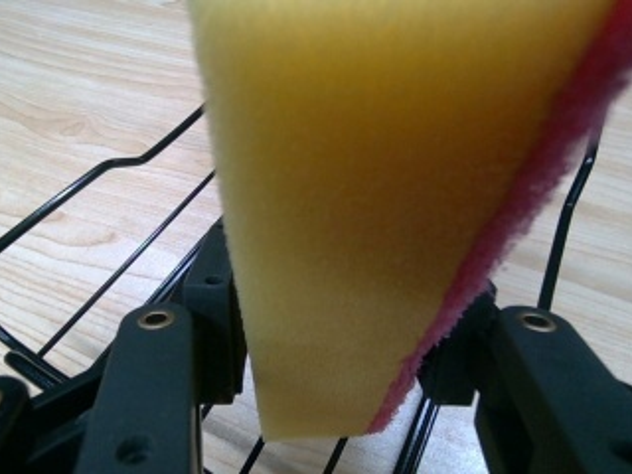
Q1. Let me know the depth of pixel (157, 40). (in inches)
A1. Approx. 12.3in

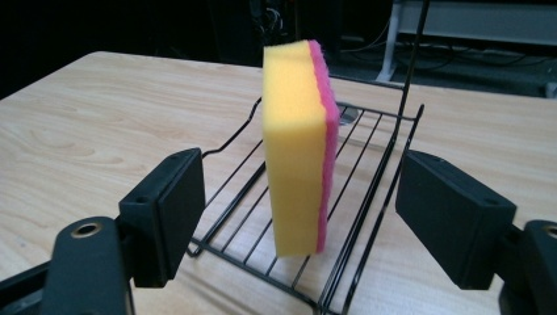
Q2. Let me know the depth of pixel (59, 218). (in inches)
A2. Approx. 10.9in

